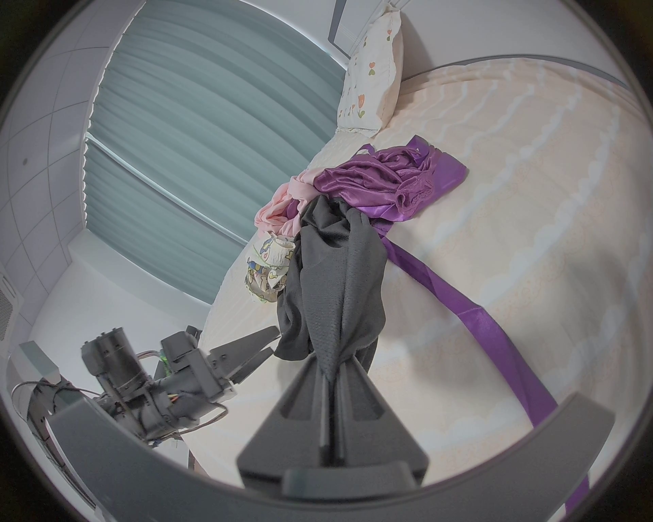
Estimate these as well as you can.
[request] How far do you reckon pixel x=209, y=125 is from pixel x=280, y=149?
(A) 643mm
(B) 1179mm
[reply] A
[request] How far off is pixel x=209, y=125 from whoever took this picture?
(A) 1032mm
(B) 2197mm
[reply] A
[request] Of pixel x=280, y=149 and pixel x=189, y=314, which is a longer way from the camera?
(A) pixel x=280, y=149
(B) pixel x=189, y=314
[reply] B
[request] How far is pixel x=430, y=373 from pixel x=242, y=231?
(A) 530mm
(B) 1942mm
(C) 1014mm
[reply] B
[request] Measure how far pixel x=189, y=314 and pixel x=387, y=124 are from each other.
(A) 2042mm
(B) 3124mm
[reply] B
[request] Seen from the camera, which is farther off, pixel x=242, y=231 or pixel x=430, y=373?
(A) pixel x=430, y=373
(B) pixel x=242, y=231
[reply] B
